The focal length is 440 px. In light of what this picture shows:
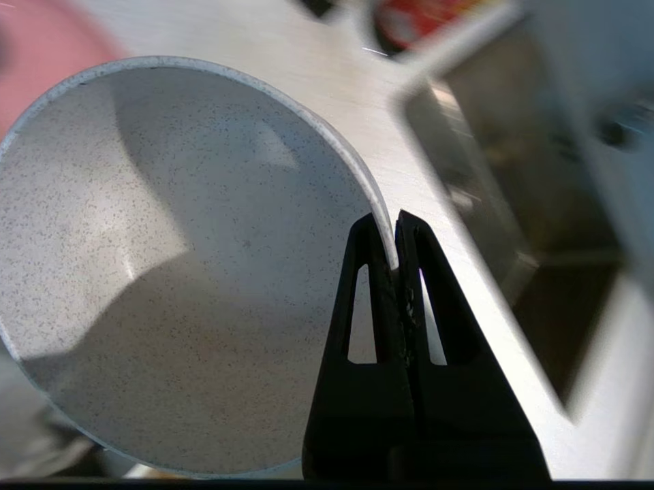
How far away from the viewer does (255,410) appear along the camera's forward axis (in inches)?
6.35

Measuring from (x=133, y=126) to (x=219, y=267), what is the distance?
2.34 inches

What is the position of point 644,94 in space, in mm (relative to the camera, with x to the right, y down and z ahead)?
(535, -253, 712)

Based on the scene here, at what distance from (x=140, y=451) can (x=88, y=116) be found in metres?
0.113

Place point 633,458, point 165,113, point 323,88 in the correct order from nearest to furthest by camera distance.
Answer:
1. point 165,113
2. point 323,88
3. point 633,458

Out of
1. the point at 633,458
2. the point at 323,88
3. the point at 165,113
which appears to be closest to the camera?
the point at 165,113

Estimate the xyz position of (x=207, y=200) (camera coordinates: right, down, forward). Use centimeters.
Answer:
(-4.4, -1.6, 16.6)

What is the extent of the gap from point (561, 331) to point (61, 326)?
2.516ft

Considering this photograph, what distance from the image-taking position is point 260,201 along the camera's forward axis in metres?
0.161

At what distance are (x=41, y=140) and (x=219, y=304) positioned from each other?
82mm

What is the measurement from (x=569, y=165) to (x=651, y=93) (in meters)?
0.176

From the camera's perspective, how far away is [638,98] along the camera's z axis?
71.9 centimetres

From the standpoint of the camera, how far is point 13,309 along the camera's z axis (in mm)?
149

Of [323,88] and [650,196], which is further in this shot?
[650,196]

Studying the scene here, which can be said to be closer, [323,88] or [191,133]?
[191,133]

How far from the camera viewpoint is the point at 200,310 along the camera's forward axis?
17.9 centimetres

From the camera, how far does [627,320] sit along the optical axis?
700 millimetres

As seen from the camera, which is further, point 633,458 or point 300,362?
point 633,458

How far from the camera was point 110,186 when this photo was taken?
0.164 metres

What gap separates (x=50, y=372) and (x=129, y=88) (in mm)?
99

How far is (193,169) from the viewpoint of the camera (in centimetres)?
16.0

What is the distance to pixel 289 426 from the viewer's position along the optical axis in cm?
15.5

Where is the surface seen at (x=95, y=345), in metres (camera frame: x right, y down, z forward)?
(-0.085, 0.037, 0.165)
